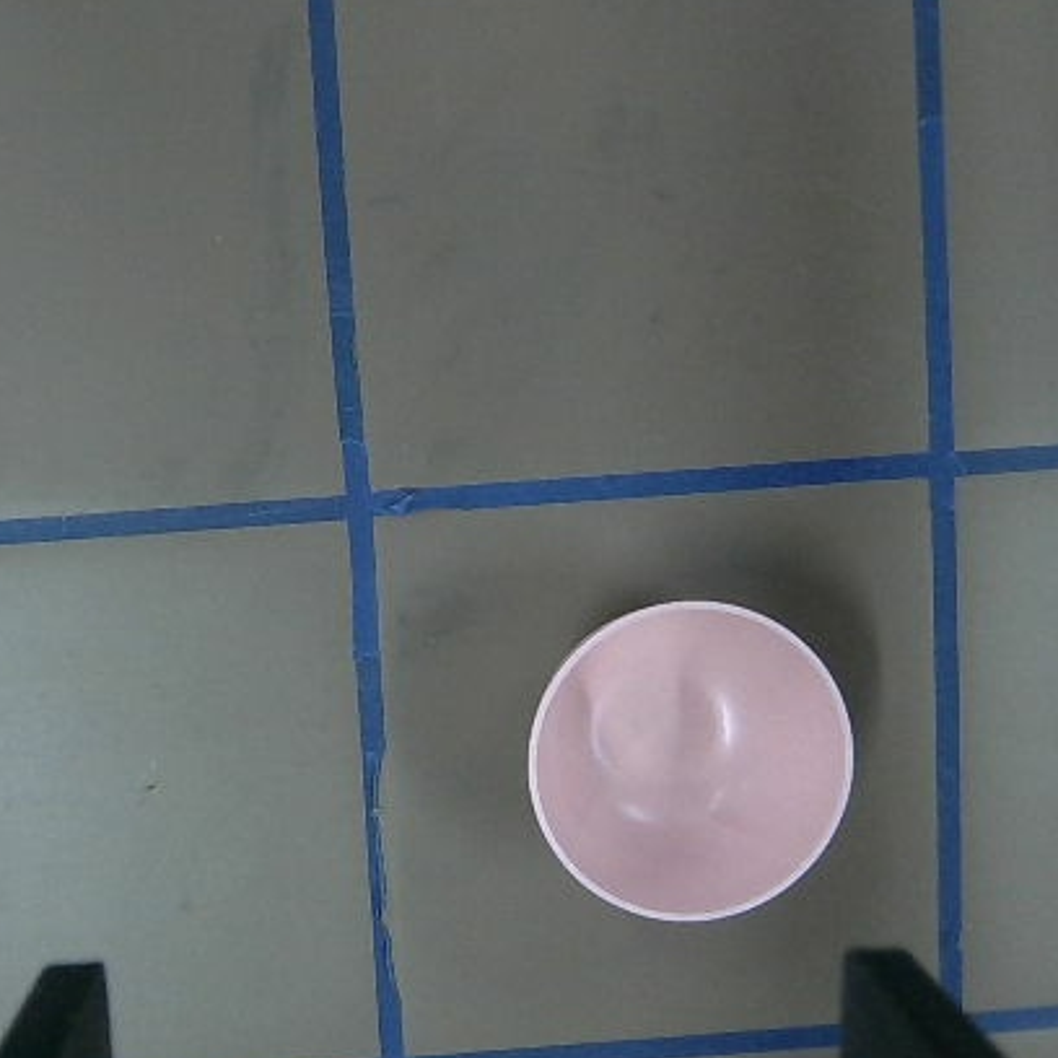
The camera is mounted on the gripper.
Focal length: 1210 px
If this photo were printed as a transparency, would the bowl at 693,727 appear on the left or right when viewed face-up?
right
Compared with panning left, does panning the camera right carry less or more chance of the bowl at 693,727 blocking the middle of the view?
more
